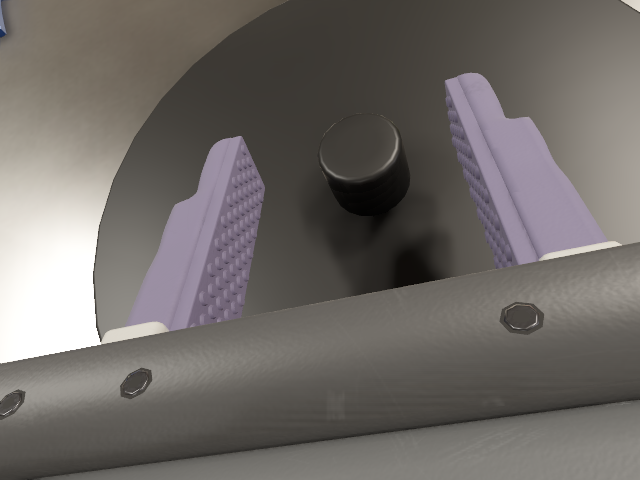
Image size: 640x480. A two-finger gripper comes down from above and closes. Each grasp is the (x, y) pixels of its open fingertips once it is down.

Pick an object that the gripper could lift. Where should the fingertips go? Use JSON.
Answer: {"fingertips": [[301, 200], [438, 149]]}

